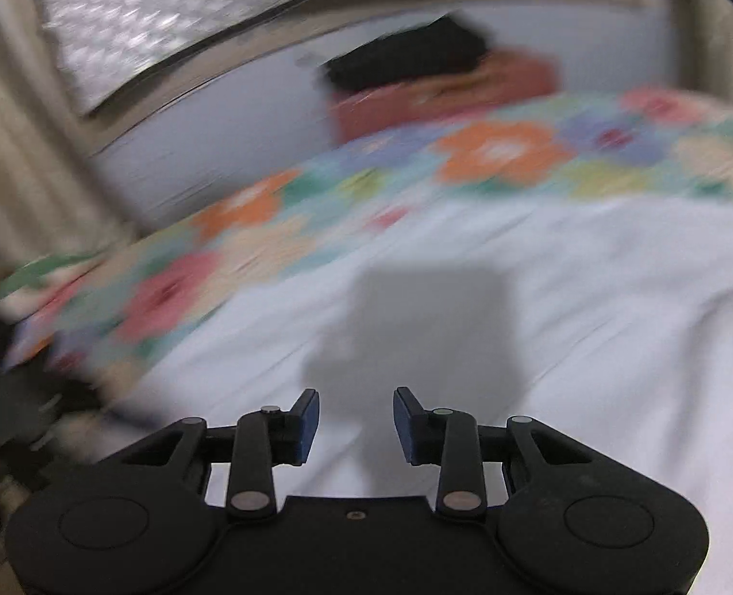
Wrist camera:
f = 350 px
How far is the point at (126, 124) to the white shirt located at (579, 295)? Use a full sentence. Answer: Between the point at (126, 124) and the white shirt located at (579, 295), the distance is 104.6 cm.
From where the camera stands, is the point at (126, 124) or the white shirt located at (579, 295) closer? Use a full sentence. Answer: Of the two, the point at (126, 124) and the white shirt located at (579, 295), the one nearest the camera is the white shirt located at (579, 295).
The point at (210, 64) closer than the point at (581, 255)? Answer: No.
